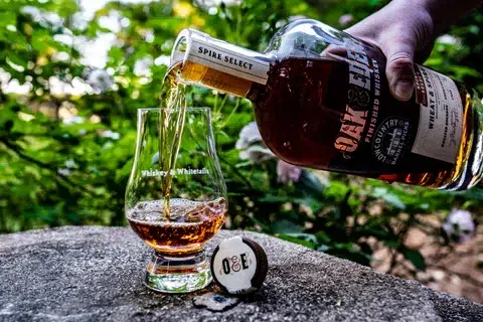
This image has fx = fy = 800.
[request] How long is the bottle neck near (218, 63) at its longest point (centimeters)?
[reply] 5.9 centimetres
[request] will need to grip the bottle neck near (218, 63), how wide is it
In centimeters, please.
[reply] 2.9 centimetres
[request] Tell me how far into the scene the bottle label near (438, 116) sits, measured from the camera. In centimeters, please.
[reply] 51.6 centimetres
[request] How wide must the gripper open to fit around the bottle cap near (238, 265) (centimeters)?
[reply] 3.4 centimetres
